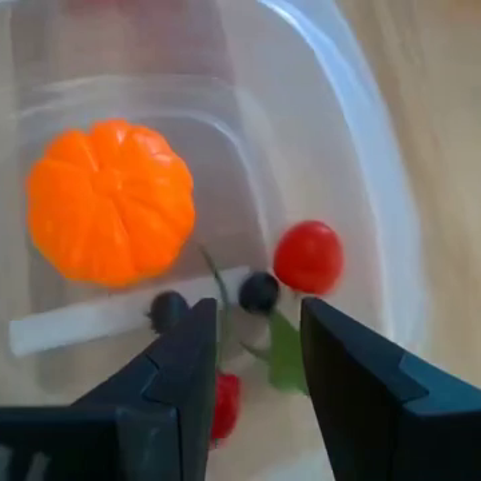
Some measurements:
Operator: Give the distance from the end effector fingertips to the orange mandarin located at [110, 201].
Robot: 0.056 meters
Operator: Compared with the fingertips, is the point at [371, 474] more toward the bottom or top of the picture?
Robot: bottom
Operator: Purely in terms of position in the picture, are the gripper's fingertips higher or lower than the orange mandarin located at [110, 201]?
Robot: lower
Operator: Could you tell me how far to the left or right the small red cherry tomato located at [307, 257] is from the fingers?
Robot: 0.019 meters right
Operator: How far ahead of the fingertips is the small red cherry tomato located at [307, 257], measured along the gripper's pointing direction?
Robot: 0.047 meters
